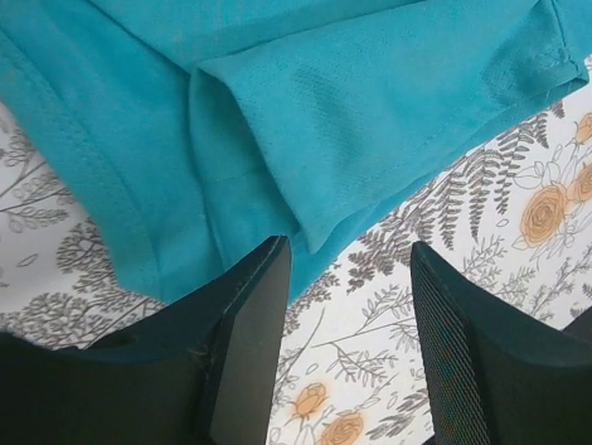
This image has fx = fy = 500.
1. How far are you from the floral sheet at pixel [554, 209]? Measure from the fingertips. Measure in mm.
201 mm
2. How far must you still advance to be level with the teal cloth at pixel [241, 64] (mm)?
40 mm
3. Is the teal cloth at pixel [241, 64] left or right of the robot hand?
left
